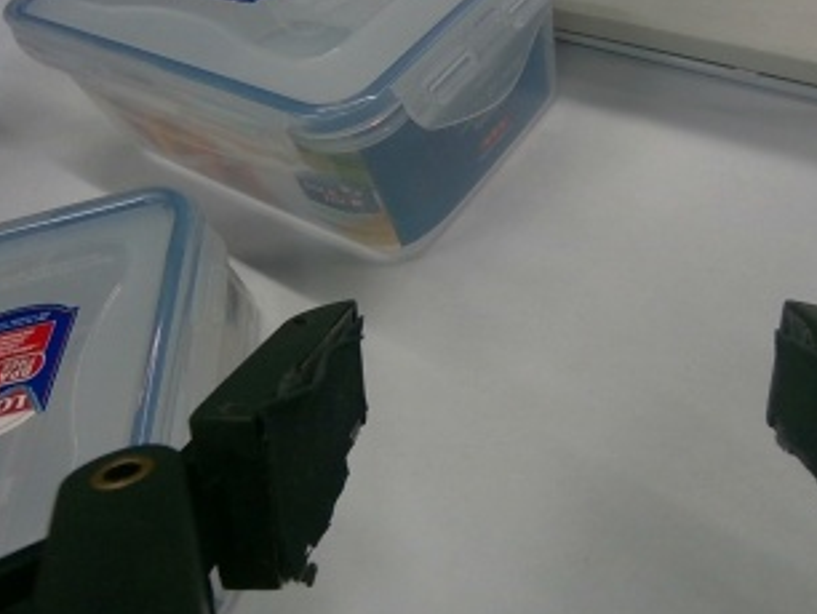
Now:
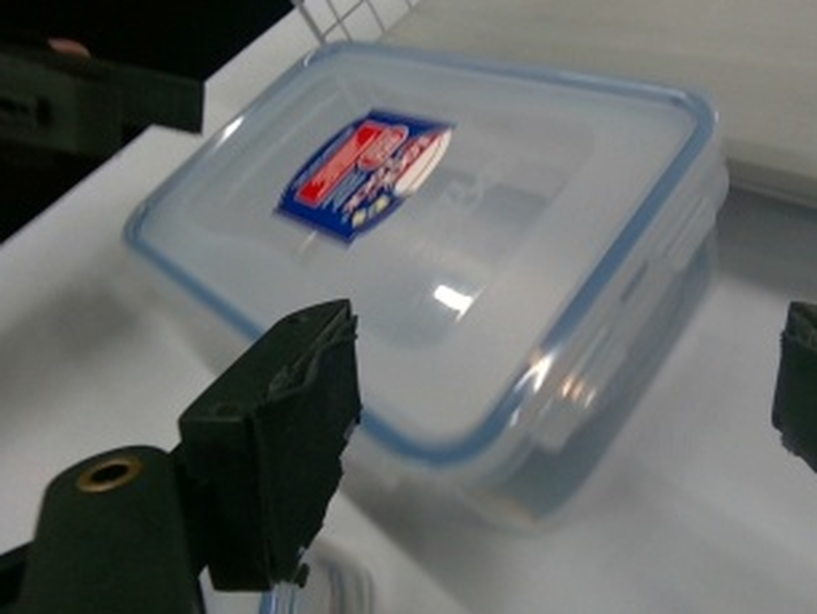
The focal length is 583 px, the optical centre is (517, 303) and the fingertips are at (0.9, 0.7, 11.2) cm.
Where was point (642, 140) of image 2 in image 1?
out of view
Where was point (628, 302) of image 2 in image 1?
[479, 26]
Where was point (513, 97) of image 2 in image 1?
out of view
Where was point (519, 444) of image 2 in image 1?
[395, 110]
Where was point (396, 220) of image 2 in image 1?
out of view
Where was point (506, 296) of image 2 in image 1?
[389, 20]
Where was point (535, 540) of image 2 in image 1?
[398, 266]
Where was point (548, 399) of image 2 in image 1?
[417, 88]
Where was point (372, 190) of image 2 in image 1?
out of view
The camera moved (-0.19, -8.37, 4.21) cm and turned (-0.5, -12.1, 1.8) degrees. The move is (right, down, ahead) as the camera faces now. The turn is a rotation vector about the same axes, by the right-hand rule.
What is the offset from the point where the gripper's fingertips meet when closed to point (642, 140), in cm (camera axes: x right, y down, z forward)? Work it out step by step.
Same point in image 1: out of view, so can't triangulate
Estimated depth: about 14.7 cm
Right of the camera = (x - centre x) * depth / focal length = (642 - 517) * 14.7 / 583 = 3.2 cm
Down from the camera = (y - centre y) * depth / focal length = (140 - 303) * 14.7 / 583 = -4.1 cm
Offset = (right, down, depth) - fingertips = (3.2, -4.1, 14.7) - (0.9, 0.7, 11.2) = (2.3, -4.8, 3.5) cm
Between the fingers? no
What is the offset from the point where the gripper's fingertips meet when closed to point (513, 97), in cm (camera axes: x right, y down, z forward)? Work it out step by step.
Same point in image 1: out of view, so can't triangulate
Estimated depth: about 17.5 cm
Right of the camera = (x - centre x) * depth / focal length = (513 - 517) * 17.5 / 583 = -0.1 cm
Down from the camera = (y - centre y) * depth / focal length = (97 - 303) * 17.5 / 583 = -6.2 cm
Offset = (right, down, depth) - fingertips = (-0.1, -6.2, 17.5) - (0.9, 0.7, 11.2) = (-1.0, -6.9, 6.3) cm
Between the fingers? no
